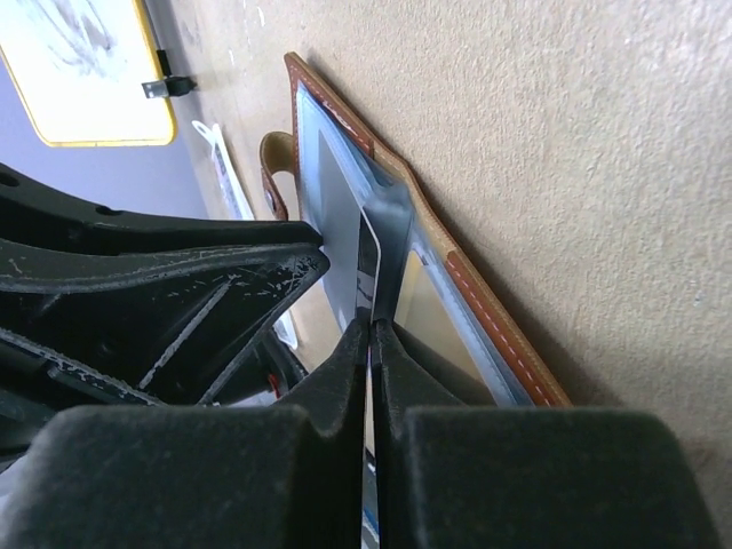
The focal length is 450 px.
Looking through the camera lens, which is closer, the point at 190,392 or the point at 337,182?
the point at 337,182

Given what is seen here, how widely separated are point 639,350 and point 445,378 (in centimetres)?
5.4

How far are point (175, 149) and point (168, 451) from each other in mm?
692

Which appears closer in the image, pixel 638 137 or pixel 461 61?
pixel 638 137

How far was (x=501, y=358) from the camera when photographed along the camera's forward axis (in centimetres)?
9.4

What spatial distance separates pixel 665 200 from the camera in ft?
0.21

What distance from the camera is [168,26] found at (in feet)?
1.30

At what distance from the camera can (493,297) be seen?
9.6 cm

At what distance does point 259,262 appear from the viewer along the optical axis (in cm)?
16.0

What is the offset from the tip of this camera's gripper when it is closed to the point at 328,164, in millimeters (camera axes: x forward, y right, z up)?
(-4, -13, 54)

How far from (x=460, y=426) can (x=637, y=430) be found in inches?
0.52

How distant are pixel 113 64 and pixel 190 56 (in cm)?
8.4

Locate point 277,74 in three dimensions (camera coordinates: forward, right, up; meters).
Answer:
(0.189, -0.041, 0.087)

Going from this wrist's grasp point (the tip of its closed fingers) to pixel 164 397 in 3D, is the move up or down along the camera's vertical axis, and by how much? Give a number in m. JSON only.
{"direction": "down", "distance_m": 0.027}

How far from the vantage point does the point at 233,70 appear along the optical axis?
252mm

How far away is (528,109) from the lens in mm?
79

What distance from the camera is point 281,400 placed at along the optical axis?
0.08 metres

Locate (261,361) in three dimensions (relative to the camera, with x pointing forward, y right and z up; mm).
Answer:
(459, -115, -83)

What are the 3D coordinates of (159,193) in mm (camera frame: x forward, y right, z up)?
(646, -310, 126)

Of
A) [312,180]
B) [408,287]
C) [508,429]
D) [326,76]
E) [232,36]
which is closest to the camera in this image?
[508,429]

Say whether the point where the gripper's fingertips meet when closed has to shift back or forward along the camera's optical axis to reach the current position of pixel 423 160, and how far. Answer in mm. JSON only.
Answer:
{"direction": "back", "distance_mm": 36}

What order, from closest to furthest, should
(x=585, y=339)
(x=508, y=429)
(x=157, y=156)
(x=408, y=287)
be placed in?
(x=508, y=429), (x=585, y=339), (x=408, y=287), (x=157, y=156)

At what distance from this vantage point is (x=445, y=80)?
0.10 meters

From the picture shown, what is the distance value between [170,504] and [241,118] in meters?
0.28

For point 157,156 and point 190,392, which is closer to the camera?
point 190,392

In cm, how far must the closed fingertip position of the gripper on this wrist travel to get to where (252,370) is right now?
33.5

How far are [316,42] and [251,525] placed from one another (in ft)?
0.49
